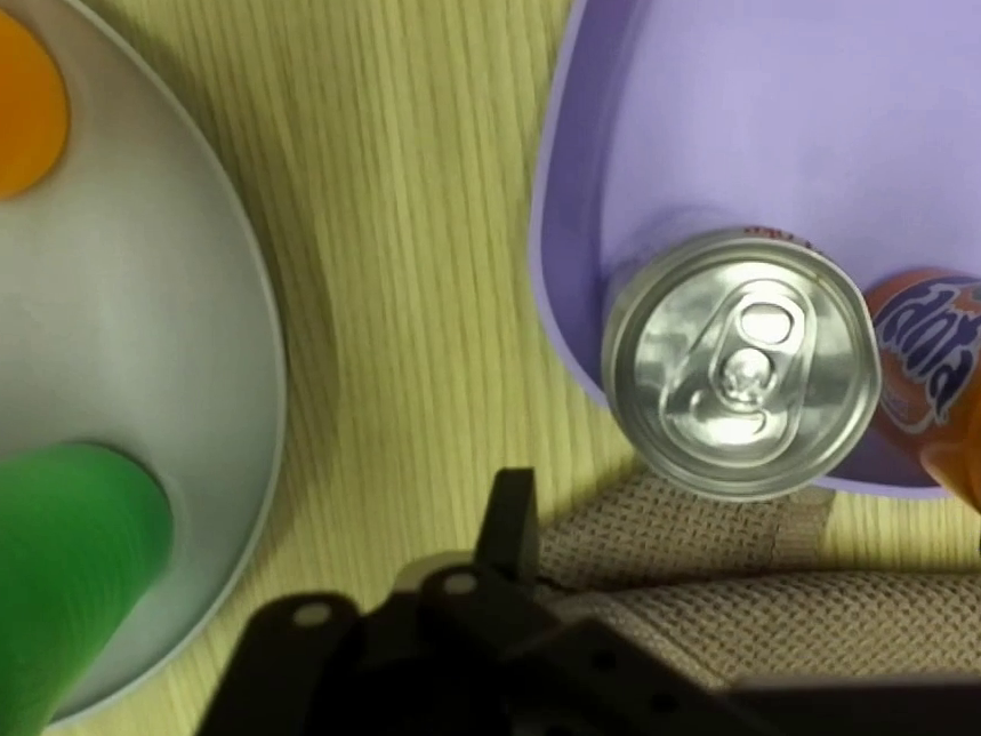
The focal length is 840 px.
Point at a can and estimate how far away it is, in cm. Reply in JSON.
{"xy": [741, 373], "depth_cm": 17.4}
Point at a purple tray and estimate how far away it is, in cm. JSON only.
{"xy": [975, 135], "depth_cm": 26.5}
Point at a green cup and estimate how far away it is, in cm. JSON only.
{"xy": [16, 546], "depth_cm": 19.9}
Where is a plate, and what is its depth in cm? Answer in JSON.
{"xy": [72, 310], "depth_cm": 26.3}
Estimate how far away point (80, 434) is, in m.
0.27
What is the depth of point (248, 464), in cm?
27.4
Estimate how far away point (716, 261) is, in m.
0.17
